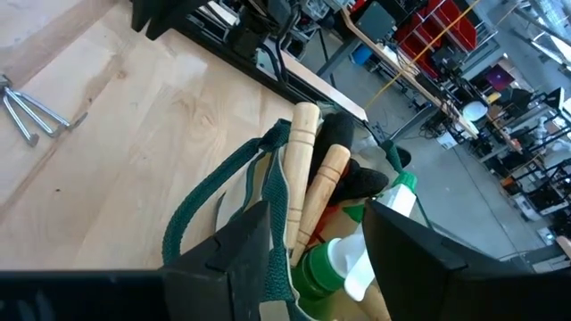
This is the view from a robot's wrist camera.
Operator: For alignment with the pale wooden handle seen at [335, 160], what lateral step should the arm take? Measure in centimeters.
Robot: right by 2.3 centimeters
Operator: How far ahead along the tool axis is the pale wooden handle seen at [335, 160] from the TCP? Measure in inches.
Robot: 3.6 inches
